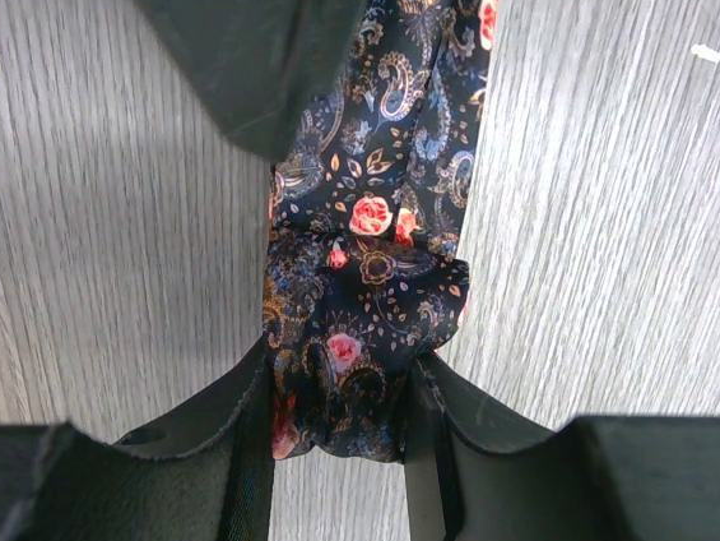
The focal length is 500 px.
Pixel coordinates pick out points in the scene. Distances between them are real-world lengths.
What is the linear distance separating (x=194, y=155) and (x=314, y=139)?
0.04 metres

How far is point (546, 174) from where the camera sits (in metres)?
0.14

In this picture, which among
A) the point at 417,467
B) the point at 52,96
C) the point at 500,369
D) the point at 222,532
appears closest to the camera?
the point at 222,532

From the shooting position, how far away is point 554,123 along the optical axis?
13.4cm

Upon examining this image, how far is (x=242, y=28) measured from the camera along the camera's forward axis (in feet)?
0.24

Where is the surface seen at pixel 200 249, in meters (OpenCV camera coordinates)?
(-0.045, -0.006, 0.140)

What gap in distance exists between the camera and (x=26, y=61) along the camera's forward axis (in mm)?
119

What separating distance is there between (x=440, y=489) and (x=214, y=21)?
79mm

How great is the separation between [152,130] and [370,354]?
79mm

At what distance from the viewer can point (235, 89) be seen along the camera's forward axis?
0.08 meters

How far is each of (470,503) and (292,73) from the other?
2.56 inches

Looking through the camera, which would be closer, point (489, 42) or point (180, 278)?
point (489, 42)

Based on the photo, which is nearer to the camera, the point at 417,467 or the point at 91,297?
the point at 417,467

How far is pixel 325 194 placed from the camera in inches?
4.82

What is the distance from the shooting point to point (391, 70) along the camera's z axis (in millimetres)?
110

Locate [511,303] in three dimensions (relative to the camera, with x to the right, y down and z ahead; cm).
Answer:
(4.7, 1.0, 15.4)

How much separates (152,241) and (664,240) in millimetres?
150

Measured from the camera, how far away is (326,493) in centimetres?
17.7

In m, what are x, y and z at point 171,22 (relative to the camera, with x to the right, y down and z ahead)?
(-0.028, -0.036, 0.073)

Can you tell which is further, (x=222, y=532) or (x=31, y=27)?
(x=31, y=27)

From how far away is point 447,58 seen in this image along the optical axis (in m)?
0.11

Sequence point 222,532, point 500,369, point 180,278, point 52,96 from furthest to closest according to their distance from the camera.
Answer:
1. point 500,369
2. point 180,278
3. point 52,96
4. point 222,532

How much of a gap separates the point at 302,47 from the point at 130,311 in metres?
0.10
